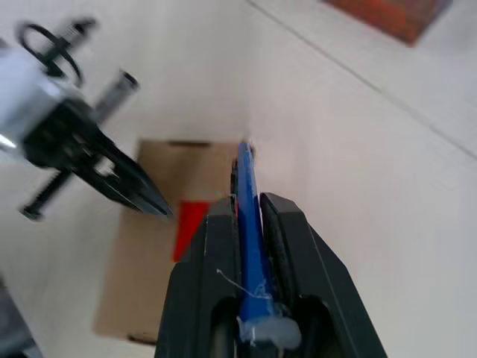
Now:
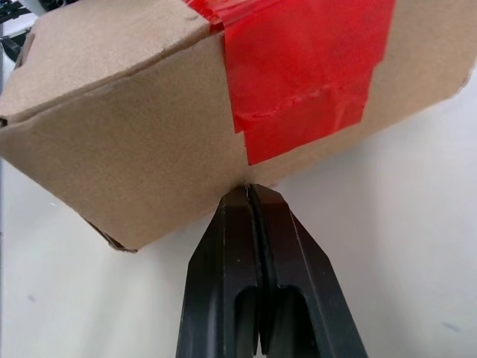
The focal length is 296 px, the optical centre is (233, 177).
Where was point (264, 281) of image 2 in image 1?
on the gripper
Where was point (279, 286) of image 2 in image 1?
on the gripper
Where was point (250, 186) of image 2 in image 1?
on the gripper
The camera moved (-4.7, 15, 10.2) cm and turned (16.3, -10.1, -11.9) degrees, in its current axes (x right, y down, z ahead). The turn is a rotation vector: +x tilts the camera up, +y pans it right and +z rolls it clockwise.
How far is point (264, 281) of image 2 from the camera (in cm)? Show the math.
Same point in image 1: it moves with the camera, so can't triangulate
Depth by eye: about 6.0 cm
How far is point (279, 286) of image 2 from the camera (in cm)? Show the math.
Same point in image 1: it moves with the camera, so can't triangulate
Depth by eye: about 5.7 cm
